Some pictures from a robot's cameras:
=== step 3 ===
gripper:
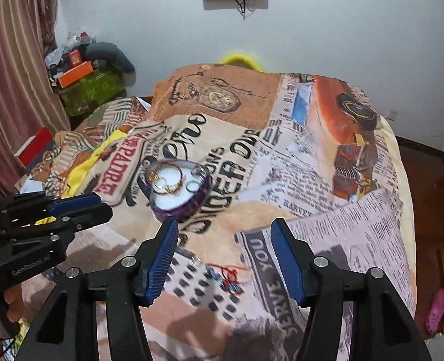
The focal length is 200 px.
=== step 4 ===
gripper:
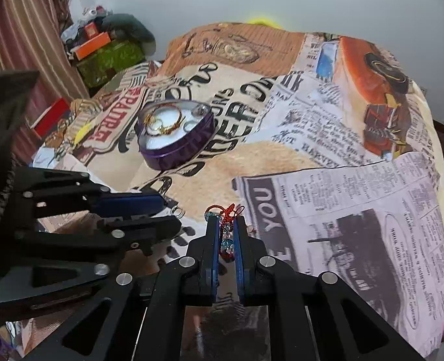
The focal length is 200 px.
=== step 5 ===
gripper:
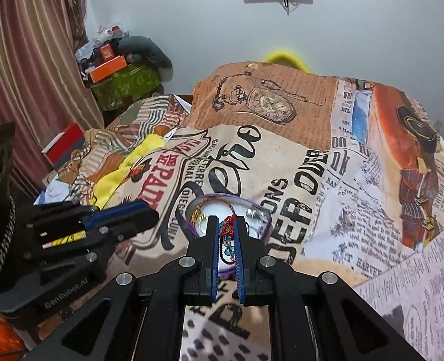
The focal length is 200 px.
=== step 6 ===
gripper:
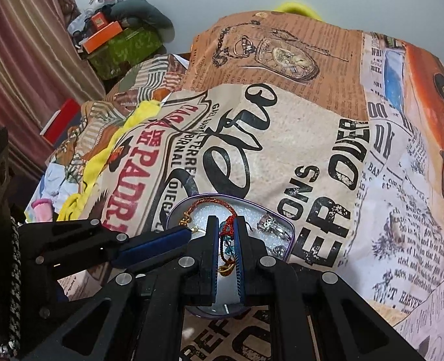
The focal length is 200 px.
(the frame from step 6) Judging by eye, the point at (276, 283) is 2.6 inches from the camera.
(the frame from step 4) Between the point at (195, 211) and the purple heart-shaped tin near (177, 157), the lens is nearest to the point at (195, 211).
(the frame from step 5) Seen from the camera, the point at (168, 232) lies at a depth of 10.1 inches.
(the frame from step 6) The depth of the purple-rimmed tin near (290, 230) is 5.6 inches.
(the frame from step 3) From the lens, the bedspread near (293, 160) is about 14.7 inches away.
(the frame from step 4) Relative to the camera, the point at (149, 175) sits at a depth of 8.8 inches.
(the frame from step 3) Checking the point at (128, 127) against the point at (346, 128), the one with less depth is the point at (346, 128).
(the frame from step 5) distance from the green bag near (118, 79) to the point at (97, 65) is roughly 8.7 inches
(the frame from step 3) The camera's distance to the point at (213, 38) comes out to 43.9 inches.
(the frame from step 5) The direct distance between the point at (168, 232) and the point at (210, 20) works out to 54.0 inches.
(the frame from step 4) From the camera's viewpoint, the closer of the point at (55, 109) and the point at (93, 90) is the point at (55, 109).
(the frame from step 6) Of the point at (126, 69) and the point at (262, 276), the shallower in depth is the point at (262, 276).
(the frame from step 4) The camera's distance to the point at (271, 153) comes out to 7.4 inches.
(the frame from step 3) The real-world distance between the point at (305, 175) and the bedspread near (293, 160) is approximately 2.6 inches.
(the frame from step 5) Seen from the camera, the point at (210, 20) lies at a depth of 40.6 inches.
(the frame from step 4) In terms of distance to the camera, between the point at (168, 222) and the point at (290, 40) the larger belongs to the point at (290, 40).
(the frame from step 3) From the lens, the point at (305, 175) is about 12.4 inches away.
